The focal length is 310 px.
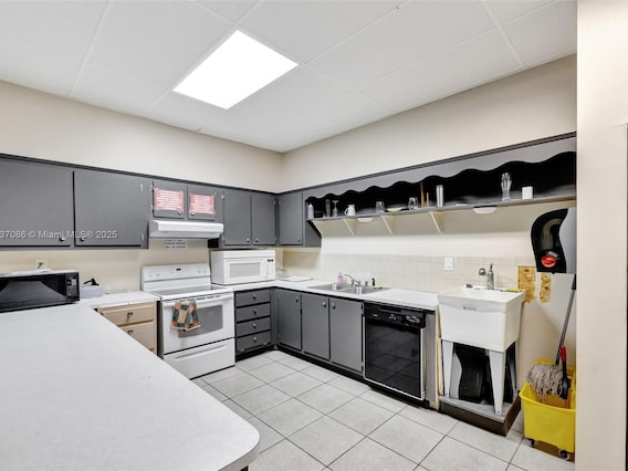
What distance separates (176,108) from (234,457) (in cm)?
341

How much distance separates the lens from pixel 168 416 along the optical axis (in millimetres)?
957

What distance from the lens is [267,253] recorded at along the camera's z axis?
430cm

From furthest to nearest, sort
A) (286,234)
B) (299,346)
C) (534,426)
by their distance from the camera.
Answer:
(286,234), (299,346), (534,426)

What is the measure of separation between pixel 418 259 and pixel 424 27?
2080 mm

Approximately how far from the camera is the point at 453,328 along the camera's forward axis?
7.96ft

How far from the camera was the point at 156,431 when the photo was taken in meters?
0.88

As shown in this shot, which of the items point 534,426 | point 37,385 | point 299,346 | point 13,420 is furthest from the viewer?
point 299,346

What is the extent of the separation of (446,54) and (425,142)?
0.97 m

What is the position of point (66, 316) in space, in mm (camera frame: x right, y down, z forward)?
(-1790, 591, 2365)

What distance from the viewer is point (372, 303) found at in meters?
2.96

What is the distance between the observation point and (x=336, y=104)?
126 inches

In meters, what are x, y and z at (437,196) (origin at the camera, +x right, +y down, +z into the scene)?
(1.19, -0.38, 2.93)

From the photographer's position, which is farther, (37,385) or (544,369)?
(544,369)

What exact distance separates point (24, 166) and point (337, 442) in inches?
134

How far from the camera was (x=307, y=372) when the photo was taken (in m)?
3.39

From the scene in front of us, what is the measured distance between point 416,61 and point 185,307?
309 cm

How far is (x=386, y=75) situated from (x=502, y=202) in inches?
57.2

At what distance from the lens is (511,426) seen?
231cm

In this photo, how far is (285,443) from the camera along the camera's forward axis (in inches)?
86.7

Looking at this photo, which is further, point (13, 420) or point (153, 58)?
point (153, 58)

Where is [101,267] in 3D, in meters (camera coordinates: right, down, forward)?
(-2.21, 0.33, 3.38)

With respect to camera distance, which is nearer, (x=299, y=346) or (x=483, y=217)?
(x=483, y=217)
